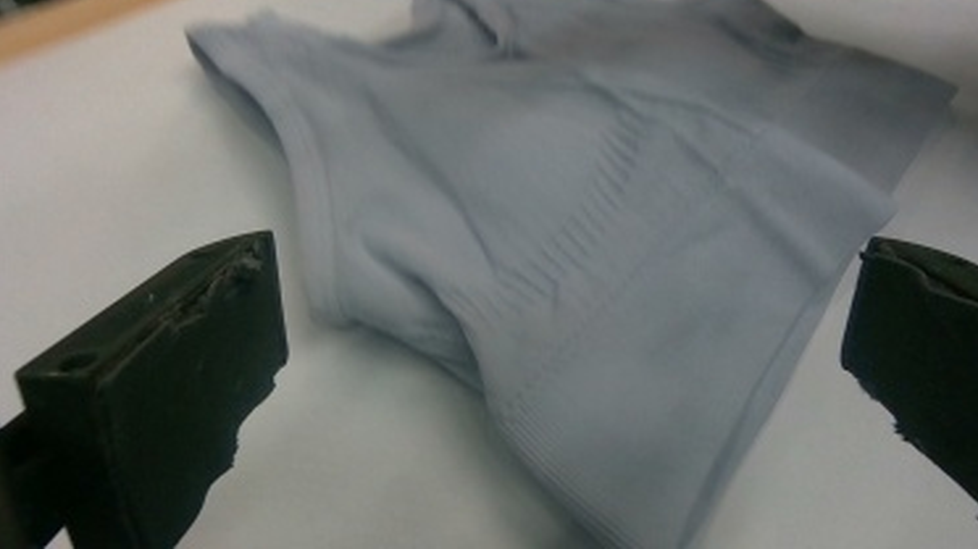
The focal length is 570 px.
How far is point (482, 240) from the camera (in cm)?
19.8
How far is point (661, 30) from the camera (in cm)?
31.8
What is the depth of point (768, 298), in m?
0.211
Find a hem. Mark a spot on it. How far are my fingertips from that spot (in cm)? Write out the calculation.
Where the fingertips would meet: at (558, 272), depth: about 11.4 cm
Hem: at (690, 442), depth: about 17.2 cm
Forward = object depth - fingertip depth = 17.2 - 11.4 = 5.8 cm
Right of the fingertips: about 4.5 cm
Down from the fingertips: about 5.5 cm
Total distance = sqrt(forward^2 + right^2 + down^2) = sqrt(5.8^2 + 4.5^2 + 5.5^2) = 9.2 cm
